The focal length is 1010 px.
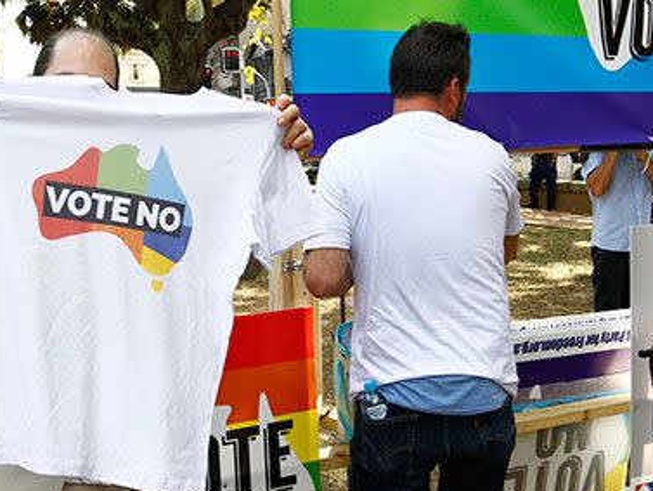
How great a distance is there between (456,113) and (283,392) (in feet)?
3.30

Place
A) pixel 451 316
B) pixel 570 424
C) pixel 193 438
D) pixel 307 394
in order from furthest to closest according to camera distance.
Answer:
pixel 570 424 → pixel 307 394 → pixel 451 316 → pixel 193 438

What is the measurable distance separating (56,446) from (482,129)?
210cm

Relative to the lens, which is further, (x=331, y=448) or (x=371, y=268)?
(x=331, y=448)

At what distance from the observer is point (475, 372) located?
2.62 meters

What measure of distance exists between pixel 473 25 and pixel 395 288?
129 centimetres

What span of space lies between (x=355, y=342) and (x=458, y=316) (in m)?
0.32

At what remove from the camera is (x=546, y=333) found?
12.1 feet

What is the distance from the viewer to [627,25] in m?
3.85

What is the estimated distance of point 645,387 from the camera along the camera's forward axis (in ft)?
12.2

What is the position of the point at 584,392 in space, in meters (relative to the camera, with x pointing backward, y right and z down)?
(-3.85, 0.97, 0.56)

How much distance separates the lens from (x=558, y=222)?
17.3 meters

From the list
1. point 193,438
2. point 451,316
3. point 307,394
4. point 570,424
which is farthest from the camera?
point 570,424

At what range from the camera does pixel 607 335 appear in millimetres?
3873

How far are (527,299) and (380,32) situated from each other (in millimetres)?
7264

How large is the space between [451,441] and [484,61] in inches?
59.1

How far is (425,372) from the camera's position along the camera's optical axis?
2.61m

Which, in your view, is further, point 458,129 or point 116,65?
point 458,129

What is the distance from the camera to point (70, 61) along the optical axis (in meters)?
2.17

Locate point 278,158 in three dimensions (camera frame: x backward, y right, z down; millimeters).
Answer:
(-2384, -115, -204)

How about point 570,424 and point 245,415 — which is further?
point 570,424

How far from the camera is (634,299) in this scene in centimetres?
371

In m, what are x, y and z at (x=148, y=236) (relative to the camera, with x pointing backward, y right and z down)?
(-2.09, -0.37, -0.02)
